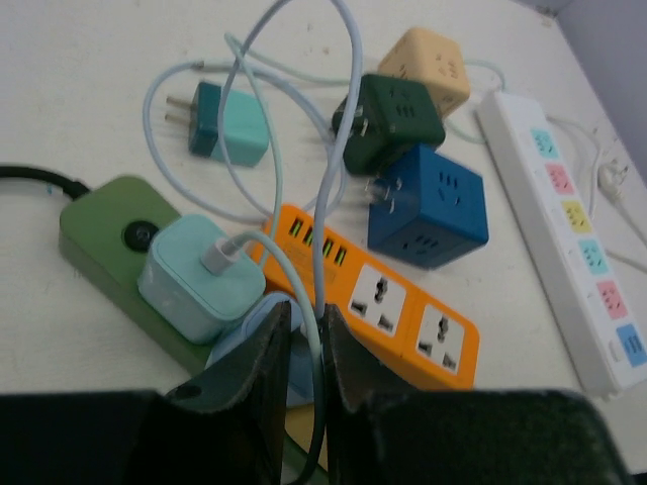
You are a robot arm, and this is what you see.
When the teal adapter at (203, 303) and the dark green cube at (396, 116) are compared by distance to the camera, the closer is the teal adapter.
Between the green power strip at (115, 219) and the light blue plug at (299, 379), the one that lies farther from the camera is the green power strip.
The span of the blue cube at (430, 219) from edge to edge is 0.074 m.
